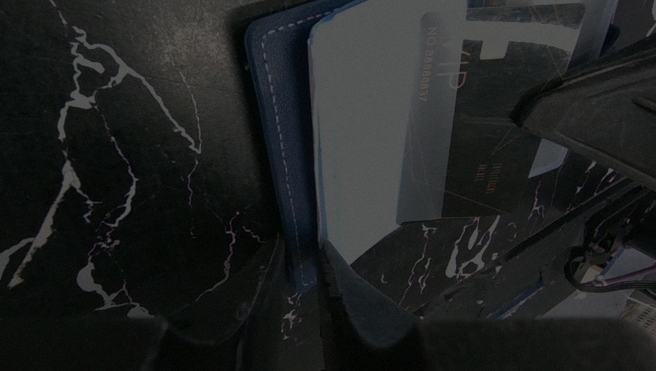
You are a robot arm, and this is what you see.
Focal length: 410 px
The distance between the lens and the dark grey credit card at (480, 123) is 15.3 centimeters.
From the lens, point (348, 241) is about 15.2 centimeters away.
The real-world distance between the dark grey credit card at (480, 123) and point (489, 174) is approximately 2.4 centimeters.
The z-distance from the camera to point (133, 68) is 9.3 centimeters.
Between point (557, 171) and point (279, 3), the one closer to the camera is point (279, 3).
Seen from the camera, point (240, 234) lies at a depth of 13.6 centimeters.
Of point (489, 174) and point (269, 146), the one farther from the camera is point (489, 174).
